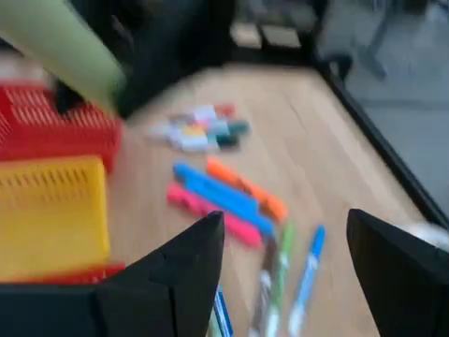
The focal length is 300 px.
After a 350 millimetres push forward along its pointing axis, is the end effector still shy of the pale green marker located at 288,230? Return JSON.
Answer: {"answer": false}
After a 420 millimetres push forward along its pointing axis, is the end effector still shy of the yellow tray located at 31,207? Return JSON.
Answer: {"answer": false}
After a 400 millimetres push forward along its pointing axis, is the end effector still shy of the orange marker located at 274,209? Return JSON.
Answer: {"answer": false}
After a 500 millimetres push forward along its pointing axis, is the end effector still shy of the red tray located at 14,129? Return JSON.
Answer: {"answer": false}
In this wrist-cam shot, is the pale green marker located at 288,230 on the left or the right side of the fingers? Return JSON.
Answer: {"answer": "right"}
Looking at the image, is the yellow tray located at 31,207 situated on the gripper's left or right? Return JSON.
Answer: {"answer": "left"}
